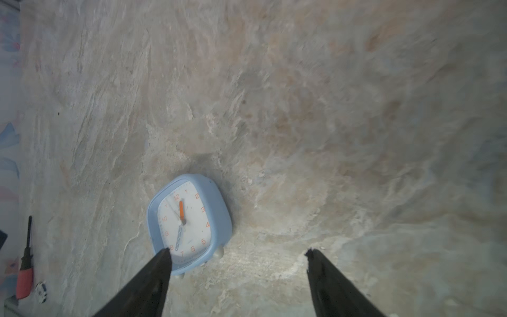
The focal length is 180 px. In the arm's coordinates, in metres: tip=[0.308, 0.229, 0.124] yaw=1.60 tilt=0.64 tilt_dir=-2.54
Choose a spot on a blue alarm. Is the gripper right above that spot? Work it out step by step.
Blue alarm: at (187, 215)
Spot straight below the gripper: (281, 213)
Error right in the picture ≈ -0.102 m
Error up in the picture ≈ -0.003 m
Picture right, in the arm's axes = (cos(yaw), sin(yaw)) = (cos(1.60), sin(1.60)) = (-0.029, 1.000)
Picture up, in the arm's axes = (-sin(yaw), cos(yaw)) = (-1.000, -0.029)
Move = error right × picture right + error up × picture up = -0.102 × (-0.029, 1.000) + (-0.003) × (-1.000, -0.029) = (0.006, -0.102) m
New position = tip + move = (0.308, 0.229) + (0.006, -0.102) = (0.314, 0.127) m
Length of the move = √(0.006² + (-0.102)²) = 0.102 m
Lined up (within 0.02 m)? 0.102 ≥ 0.02, so no
